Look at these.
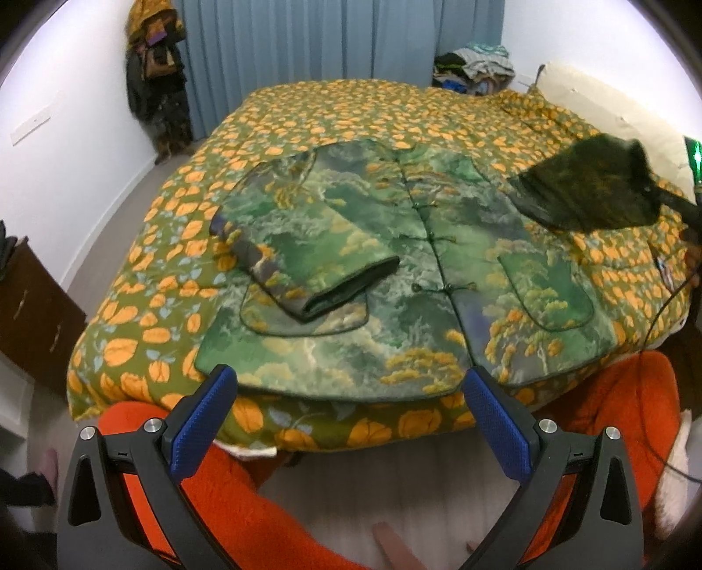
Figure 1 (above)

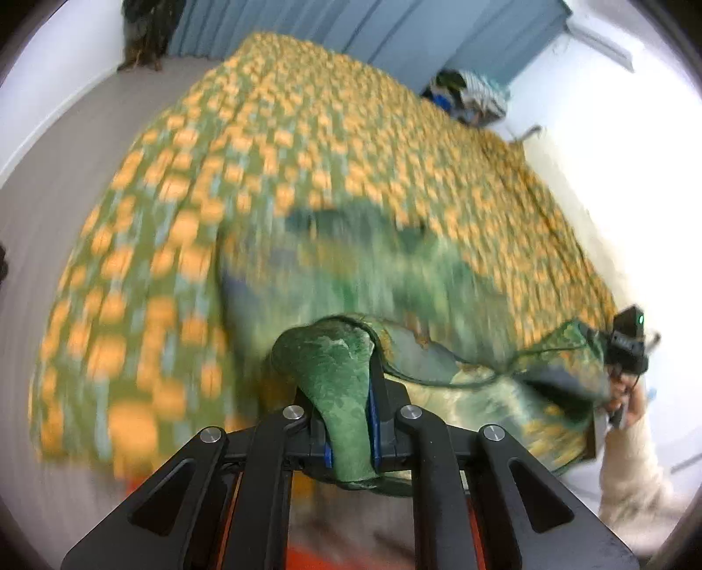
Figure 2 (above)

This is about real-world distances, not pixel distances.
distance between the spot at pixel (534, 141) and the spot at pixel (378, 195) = 70.2 inches
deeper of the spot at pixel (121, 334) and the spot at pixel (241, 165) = the spot at pixel (241, 165)
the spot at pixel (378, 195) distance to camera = 23.0 inches
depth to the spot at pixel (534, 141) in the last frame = 55.9 inches
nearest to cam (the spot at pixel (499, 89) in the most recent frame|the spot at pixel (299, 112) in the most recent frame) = the spot at pixel (299, 112) in the most recent frame
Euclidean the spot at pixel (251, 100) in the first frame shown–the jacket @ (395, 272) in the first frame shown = 49.7 inches
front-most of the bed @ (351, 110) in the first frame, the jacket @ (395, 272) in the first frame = the jacket
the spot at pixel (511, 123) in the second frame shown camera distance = 69.5 inches
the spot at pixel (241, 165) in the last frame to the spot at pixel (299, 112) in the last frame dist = 12.9 inches
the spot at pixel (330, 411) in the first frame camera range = 9.3 inches
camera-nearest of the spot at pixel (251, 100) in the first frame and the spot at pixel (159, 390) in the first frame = the spot at pixel (159, 390) in the first frame
